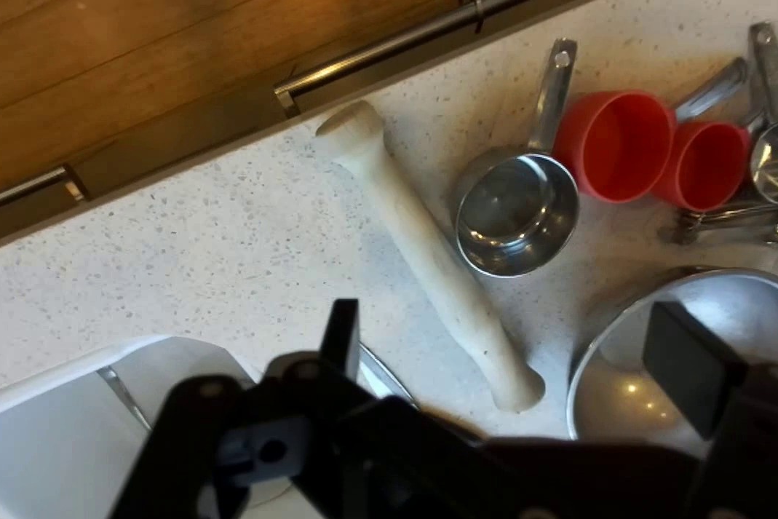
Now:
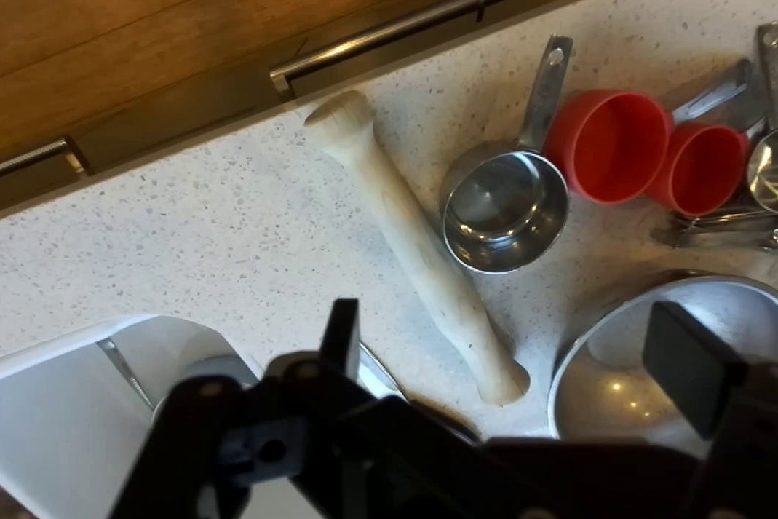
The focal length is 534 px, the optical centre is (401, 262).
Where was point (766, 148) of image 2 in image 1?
[766, 144]
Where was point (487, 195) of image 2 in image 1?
[495, 200]
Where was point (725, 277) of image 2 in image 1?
[736, 270]
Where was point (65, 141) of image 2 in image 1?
[64, 169]
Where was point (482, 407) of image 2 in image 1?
[498, 416]
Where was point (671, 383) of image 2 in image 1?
on the gripper
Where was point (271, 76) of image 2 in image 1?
[276, 93]
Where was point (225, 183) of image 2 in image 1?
[235, 199]
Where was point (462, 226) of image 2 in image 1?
[472, 232]
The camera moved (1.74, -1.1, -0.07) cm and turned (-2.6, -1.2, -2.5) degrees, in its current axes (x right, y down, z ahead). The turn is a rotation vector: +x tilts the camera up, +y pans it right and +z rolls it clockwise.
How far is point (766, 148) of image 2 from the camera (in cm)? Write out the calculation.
Match in image 1: (766, 144)
Lens distortion: small
With the camera's turn undone = (766, 144) rotated by (2.6, 1.2, 2.5) degrees = (792, 133)
Disparity in x = 792 - 766 = 26 px
Pixels from centre = 792 - 401 = 391 px
Depth = (focal length * move right - pixels from centre * move ahead) / disparity = (534 * 1.74 - 391 * (-0.07)) / 26 = (929.16 - (-27.37)) / 26 = 956.53 / 26 = 36.8 cm
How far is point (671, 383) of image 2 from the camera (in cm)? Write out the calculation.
Match in image 1: it moves with the camera, so can't triangulate
Estimated depth: about 14.6 cm
